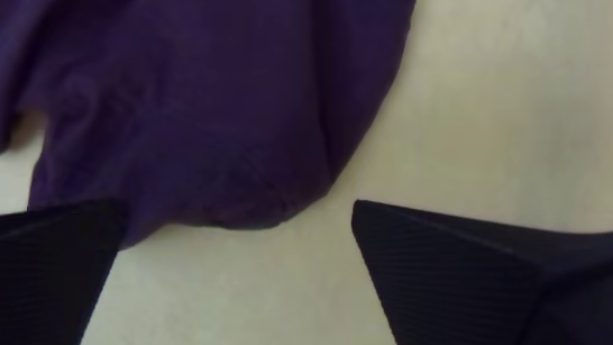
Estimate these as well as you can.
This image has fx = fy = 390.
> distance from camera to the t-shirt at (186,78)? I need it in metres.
0.17
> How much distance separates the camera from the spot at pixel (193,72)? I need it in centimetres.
17
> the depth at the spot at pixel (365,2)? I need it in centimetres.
18
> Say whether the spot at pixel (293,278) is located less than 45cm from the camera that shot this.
yes
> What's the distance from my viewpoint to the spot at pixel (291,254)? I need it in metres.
0.20
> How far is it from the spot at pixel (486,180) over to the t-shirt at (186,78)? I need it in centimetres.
16
